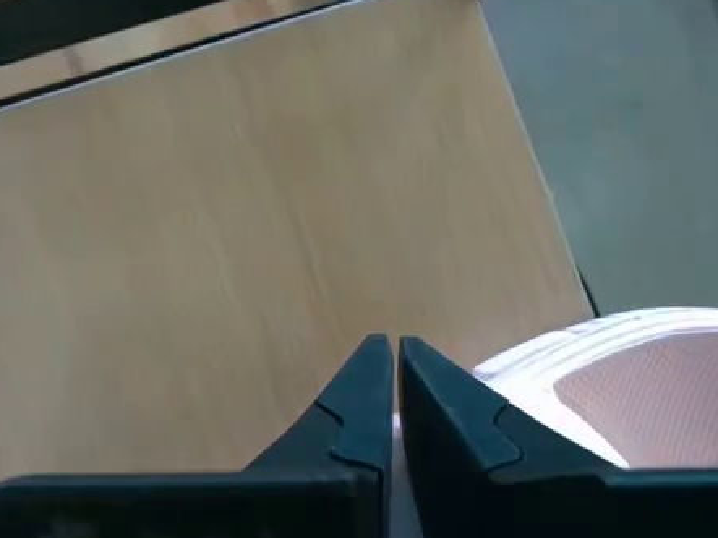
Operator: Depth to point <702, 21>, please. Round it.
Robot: 121 centimeters
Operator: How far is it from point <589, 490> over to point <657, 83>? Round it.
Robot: 140 centimeters
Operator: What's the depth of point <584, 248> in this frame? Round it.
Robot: 116 centimeters
